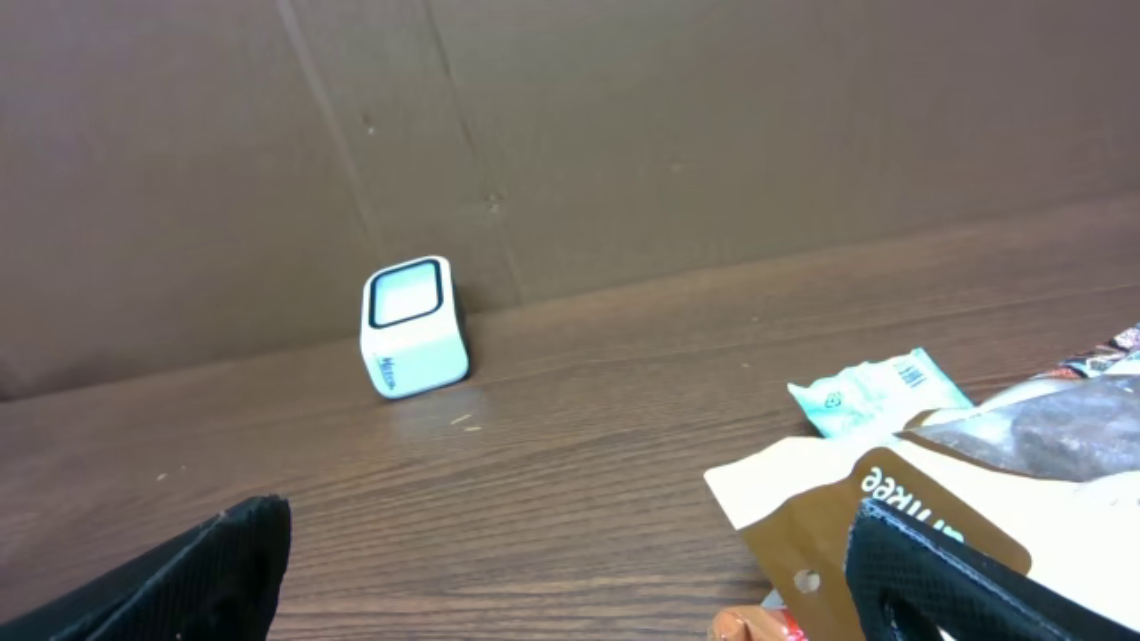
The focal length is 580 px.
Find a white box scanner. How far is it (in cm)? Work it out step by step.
Position in the image: (414, 344)
Edge pixels: (360, 341), (462, 314)
Size in pixels = √((462 - 360)² + (341 - 314)²) = 106 px
Physical size ≈ 9.5 cm
Depth = focal length · physical size / size in pixels = 580 · 9.5 / 106 = 52.0 cm
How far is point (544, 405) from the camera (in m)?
0.47
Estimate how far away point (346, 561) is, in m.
0.36
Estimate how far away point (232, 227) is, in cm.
67.3
